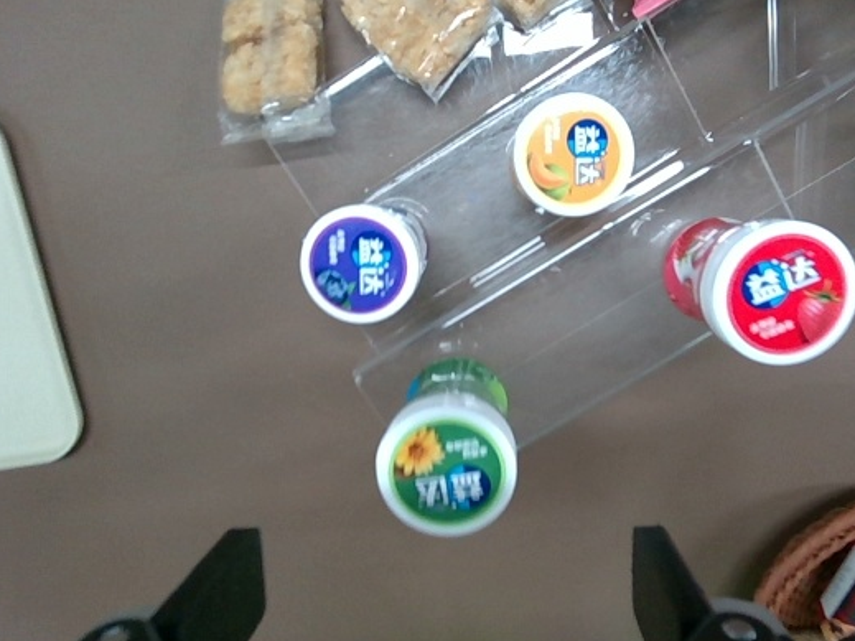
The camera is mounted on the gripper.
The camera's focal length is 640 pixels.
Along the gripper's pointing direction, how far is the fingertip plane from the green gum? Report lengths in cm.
8.7 cm

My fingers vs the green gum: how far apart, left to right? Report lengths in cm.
left: 0.8 cm

